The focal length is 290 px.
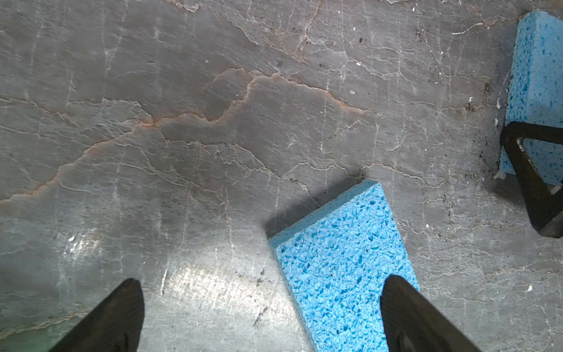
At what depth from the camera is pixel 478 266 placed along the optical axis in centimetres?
23.9

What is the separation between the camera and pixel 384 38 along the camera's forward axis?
195mm

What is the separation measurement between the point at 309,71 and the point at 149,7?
0.100 meters

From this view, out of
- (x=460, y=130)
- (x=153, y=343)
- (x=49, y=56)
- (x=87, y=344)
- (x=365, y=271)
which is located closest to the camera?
(x=87, y=344)

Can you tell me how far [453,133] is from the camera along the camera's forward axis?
0.222 meters

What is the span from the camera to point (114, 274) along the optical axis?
0.505ft

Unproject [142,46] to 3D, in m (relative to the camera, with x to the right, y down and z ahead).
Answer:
(-0.076, -0.066, 0.146)

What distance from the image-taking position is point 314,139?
18.5 centimetres

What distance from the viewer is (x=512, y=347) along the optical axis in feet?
0.839

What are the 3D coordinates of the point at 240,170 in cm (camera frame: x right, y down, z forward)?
(-2.5, -0.4, 17.1)

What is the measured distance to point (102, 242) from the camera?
0.150 meters

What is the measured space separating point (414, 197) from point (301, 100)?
10.5cm

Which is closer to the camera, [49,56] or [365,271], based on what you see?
[49,56]

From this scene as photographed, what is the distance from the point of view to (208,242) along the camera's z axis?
0.169m

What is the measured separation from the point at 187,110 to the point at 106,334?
0.108 m

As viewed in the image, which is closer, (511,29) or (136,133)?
(136,133)

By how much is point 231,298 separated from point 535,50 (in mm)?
276

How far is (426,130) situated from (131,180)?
7.78 inches

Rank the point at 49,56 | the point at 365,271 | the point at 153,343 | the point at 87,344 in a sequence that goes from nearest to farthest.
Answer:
the point at 87,344 < the point at 49,56 < the point at 153,343 < the point at 365,271

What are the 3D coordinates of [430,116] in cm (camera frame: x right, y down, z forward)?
(10.8, -4.2, 21.3)

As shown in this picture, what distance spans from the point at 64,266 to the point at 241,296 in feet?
0.310

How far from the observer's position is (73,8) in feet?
0.436
